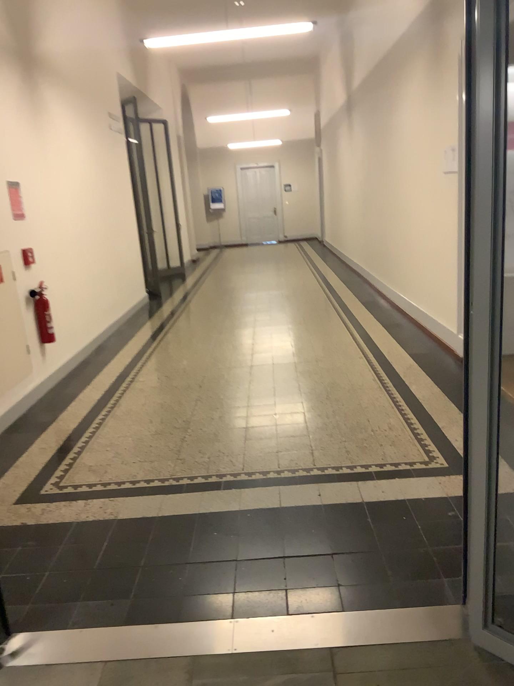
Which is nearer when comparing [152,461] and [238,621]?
[238,621]

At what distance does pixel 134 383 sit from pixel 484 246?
374 cm

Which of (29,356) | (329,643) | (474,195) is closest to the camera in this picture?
(474,195)

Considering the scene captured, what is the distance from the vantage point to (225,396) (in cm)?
435

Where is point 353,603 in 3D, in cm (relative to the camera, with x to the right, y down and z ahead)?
(36, 98, 208)

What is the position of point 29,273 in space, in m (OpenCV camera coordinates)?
(-1.86, -0.51, 4.68)

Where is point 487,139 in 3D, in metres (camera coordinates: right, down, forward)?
(0.60, -0.51, 1.47)

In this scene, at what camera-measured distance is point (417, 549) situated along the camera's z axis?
7.74 ft

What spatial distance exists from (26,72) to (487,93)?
445 cm

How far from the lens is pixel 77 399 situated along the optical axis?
182 inches

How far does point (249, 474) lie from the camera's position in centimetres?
313

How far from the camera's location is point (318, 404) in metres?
4.09

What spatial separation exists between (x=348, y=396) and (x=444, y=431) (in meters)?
0.89

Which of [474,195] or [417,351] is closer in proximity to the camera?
[474,195]

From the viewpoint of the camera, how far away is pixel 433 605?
2023 mm

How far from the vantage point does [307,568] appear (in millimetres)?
2309

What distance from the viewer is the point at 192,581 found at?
2.28 metres

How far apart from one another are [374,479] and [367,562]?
27.7 inches

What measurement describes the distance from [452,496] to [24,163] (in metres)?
4.10

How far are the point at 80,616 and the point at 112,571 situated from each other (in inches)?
10.6

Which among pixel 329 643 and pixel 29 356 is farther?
pixel 29 356

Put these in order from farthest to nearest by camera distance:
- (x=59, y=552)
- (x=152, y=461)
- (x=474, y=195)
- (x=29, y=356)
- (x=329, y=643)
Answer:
(x=29, y=356) → (x=152, y=461) → (x=59, y=552) → (x=329, y=643) → (x=474, y=195)

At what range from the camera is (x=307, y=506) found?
2785 millimetres
